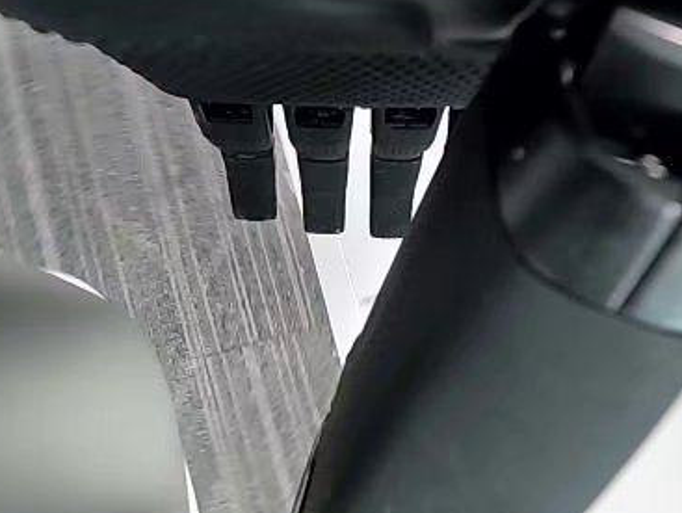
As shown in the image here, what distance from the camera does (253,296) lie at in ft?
2.16

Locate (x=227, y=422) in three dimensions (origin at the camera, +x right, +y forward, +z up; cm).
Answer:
(-12.6, 61.8, -18.6)

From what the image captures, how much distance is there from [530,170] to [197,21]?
3.5 cm

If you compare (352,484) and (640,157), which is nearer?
(640,157)

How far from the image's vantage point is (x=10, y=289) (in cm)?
9.5

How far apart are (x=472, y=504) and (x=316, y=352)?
24.27 inches

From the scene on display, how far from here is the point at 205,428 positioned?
60.9 cm

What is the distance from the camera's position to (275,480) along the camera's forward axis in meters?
0.62

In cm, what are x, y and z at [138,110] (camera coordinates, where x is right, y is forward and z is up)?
(-23.4, 65.5, 16.9)

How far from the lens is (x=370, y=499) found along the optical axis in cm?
6.7

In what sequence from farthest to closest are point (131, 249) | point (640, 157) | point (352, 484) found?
1. point (131, 249)
2. point (352, 484)
3. point (640, 157)

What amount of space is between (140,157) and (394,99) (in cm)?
61.8

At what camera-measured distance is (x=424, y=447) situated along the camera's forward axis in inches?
2.37

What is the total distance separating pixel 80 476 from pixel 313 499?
3.0 centimetres

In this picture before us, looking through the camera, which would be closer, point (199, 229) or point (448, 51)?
point (448, 51)

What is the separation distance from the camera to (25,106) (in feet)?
2.02

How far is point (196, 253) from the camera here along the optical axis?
64.5 centimetres

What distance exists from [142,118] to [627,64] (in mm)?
675

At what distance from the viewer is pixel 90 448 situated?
2.87 inches

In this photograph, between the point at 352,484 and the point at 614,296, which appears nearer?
the point at 614,296

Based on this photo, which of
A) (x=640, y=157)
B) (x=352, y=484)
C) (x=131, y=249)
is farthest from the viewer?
(x=131, y=249)

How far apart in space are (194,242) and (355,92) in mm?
591

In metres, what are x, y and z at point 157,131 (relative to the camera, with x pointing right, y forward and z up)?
(-0.213, 0.656, 0.146)
